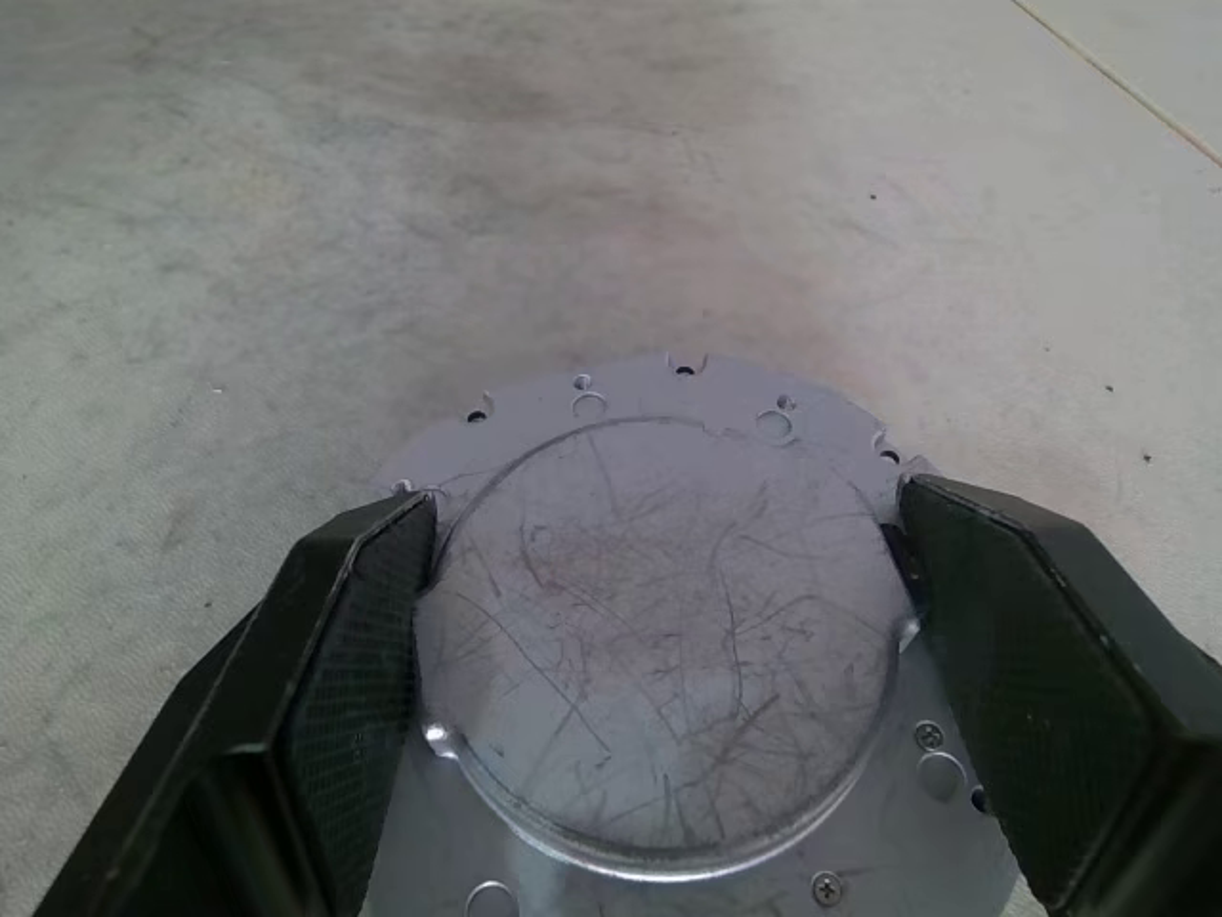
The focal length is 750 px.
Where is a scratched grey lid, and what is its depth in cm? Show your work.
Position in the image: (663, 612)
Opposite edges: (421, 663), (898, 577)
Apparent size = √((898 − 421)² + (663 − 577)²) = 485 px
Physical size ≈ 5.8 cm
Depth = focal length × physical size ÷ apparent size = 750 × 5.8 ÷ 485 = 9.0 cm
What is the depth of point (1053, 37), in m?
0.23
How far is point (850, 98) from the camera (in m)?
0.21
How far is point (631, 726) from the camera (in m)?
0.08
